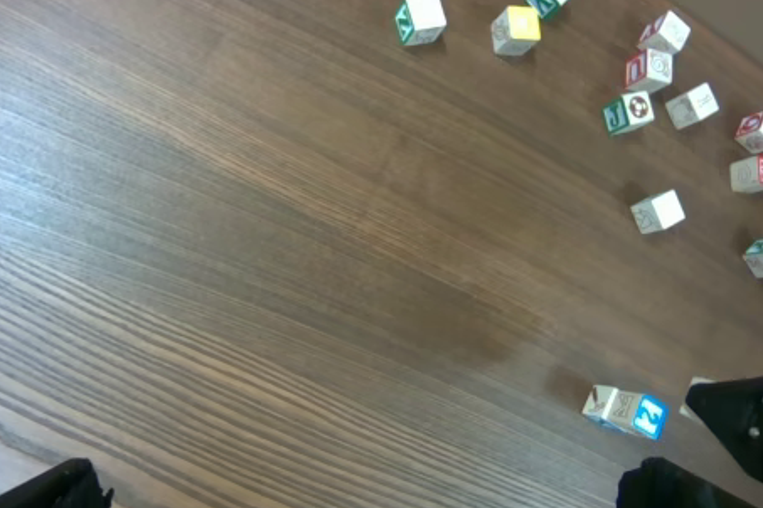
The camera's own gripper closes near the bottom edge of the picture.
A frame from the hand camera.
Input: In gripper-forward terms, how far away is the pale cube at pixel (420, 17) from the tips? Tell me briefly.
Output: 43.8 centimeters more.
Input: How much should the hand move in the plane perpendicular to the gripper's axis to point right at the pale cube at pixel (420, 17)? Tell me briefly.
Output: I'd say 4.2 centimeters to the right and 8.1 centimeters up.
